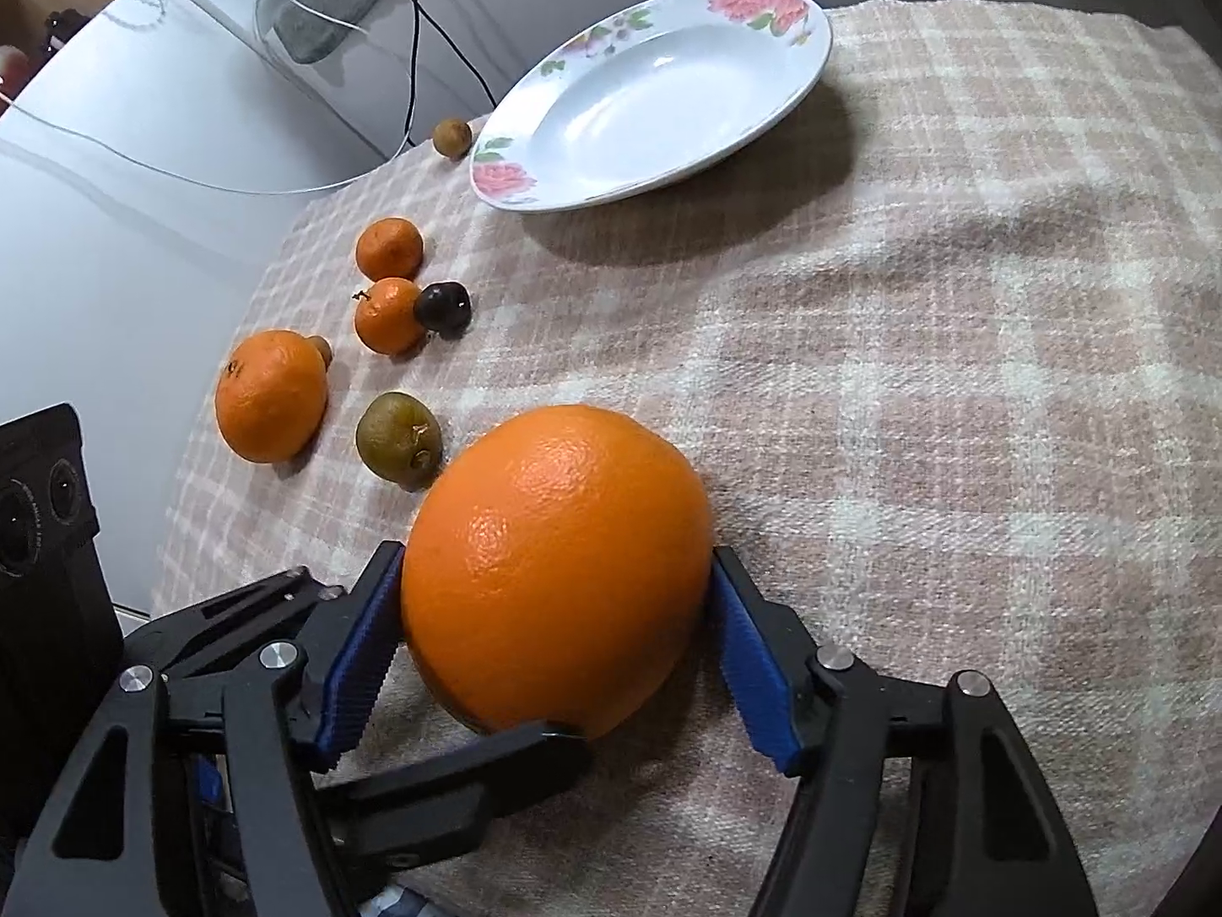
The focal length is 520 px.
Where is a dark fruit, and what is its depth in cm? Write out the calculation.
Pixel: (444, 304)
Edge pixels: (433, 333), (457, 282)
Size in the image = √((457 - 433)² + (333 - 282)²) = 56 px
Actual size ≈ 2.5 cm
Depth = focal length · actual size / size in the image = 520 · 2.5 / 56 = 23.2 cm
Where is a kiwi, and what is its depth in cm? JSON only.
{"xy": [398, 441], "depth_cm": 18.5}
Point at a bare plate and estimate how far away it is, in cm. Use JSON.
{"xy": [758, 80], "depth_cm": 17.4}
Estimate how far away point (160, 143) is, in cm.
37.4
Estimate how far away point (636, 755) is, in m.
0.11
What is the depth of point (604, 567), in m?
0.09
